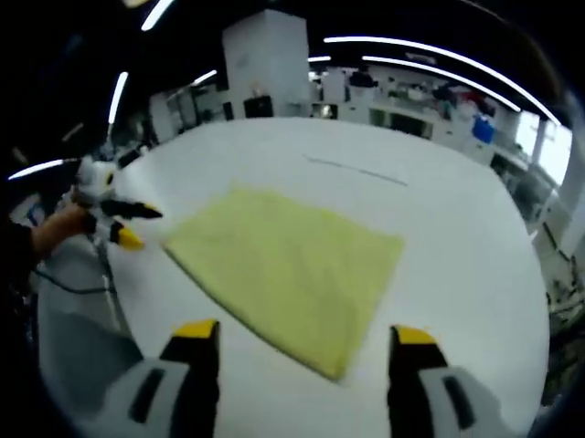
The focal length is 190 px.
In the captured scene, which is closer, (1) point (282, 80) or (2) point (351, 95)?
(2) point (351, 95)

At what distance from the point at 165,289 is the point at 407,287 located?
0.345 metres

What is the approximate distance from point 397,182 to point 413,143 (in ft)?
1.481

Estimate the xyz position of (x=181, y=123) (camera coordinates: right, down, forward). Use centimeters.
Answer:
(-353.2, -335.2, 415.8)

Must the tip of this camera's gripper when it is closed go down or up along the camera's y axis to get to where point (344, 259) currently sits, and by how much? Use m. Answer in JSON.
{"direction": "up", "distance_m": 0.024}

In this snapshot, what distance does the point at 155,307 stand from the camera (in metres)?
0.209

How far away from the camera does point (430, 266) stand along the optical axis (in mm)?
235

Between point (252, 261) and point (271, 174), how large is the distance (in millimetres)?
275

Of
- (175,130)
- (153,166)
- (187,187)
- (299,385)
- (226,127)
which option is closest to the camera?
(299,385)

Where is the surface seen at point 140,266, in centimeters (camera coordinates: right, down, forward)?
(-30.3, 5.8, 26.7)

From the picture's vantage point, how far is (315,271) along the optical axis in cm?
24.4

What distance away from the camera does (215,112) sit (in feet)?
14.320

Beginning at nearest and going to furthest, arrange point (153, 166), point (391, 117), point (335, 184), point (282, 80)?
point (335, 184)
point (153, 166)
point (282, 80)
point (391, 117)

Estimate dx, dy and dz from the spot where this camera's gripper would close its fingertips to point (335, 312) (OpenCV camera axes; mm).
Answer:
(28, 31, 76)

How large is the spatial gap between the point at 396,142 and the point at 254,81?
2.581 metres

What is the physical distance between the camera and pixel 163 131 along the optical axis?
384.5 cm

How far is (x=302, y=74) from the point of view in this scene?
232.1cm

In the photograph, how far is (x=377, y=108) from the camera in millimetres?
1828

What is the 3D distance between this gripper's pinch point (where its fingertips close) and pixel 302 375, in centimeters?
8.8

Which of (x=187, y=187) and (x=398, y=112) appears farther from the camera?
(x=398, y=112)

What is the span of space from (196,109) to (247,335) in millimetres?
6430

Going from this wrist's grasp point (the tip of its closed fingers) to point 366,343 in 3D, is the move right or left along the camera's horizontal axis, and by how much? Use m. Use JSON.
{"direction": "right", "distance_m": 0.059}

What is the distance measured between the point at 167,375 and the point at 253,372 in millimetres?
142

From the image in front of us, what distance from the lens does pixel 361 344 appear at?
6.85 inches

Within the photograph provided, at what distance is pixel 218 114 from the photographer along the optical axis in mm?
4404

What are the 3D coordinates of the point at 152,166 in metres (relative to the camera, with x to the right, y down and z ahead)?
(-0.795, -0.376, 0.752)

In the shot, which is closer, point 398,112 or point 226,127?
point 226,127
